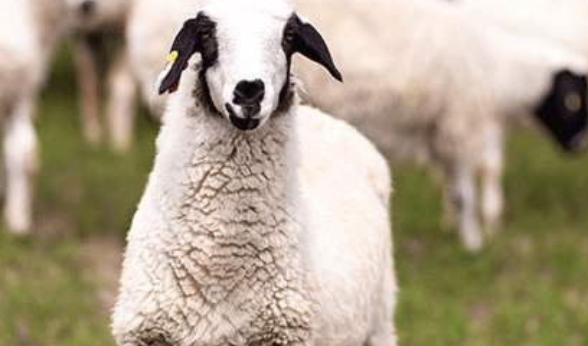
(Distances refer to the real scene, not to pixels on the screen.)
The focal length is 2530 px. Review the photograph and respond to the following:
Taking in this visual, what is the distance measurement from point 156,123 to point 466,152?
22.5ft

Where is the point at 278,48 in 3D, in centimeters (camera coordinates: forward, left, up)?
(633, 4, 31)

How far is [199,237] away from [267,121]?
351mm

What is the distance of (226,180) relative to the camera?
6.51m

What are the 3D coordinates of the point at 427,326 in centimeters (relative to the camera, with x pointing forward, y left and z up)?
(1127, -59, -68)

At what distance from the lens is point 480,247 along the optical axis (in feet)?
44.6

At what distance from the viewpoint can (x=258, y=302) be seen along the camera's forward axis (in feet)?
21.3

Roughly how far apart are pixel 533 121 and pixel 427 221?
2.98 feet

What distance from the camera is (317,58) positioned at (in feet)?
21.1

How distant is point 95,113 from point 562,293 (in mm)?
6966

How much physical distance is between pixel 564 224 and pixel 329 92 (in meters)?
3.08

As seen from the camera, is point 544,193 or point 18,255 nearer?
point 18,255

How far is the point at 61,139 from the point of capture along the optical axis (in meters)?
18.1

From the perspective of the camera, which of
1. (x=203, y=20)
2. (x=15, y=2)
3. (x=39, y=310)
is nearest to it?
(x=203, y=20)

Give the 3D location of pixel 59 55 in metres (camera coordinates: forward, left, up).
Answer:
(26.48, 2.46, 1.23)

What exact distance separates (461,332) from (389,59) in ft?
5.79

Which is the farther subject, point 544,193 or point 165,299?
point 544,193

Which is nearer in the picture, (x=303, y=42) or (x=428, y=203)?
(x=303, y=42)

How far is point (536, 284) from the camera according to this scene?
12.5m

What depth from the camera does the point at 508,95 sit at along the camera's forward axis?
14595 mm

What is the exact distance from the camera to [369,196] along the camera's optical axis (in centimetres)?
791

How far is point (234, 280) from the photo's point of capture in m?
6.47

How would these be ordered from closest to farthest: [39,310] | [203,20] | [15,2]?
1. [203,20]
2. [39,310]
3. [15,2]
